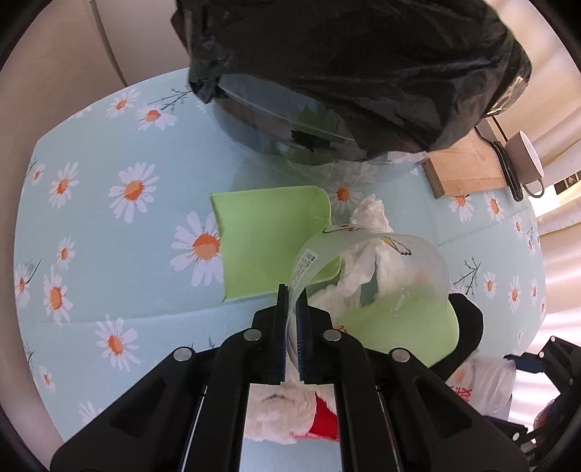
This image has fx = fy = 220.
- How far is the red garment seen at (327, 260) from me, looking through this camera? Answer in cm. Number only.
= red garment not visible
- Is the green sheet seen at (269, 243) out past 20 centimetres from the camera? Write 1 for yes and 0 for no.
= 0
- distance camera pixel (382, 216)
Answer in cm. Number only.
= 16.5
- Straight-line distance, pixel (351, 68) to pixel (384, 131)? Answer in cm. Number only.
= 2.8
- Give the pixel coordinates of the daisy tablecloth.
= (109, 218)
